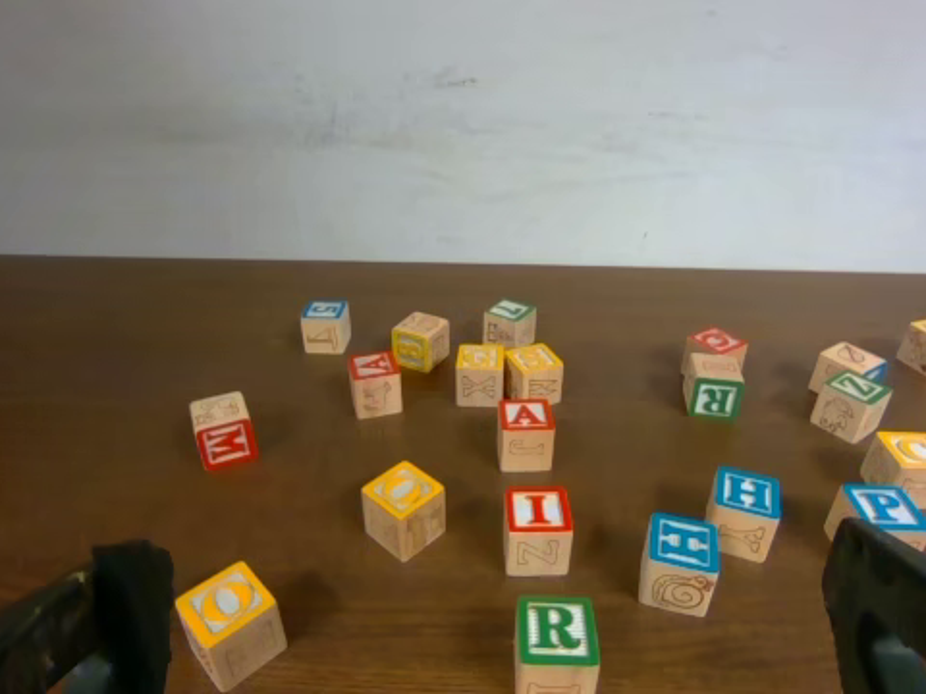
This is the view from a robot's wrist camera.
Input: Would the horizontal pixel coordinate of the centre be smaller than that of the red-marked cube located at [228, 446]?
Output: no
Input: If the photo were rotated a quarter turn counterclockwise, would the red-marked cube located at [228, 446] end up nearer the top or bottom?
Output: bottom
Input: If a waterline drawn on the image rose steadily from its bottom edge, which of the block located at [228, 608] or the red-marked cube located at [228, 446] would it reach first?
Output: the block
